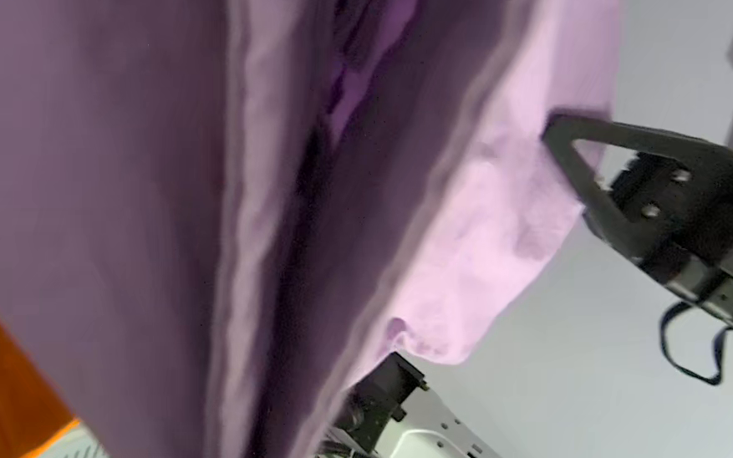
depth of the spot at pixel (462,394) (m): 0.871
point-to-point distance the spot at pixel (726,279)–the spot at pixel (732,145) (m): 0.069
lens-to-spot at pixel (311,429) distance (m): 0.075
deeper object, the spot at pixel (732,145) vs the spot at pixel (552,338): spot at pixel (552,338)
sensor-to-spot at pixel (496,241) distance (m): 0.342
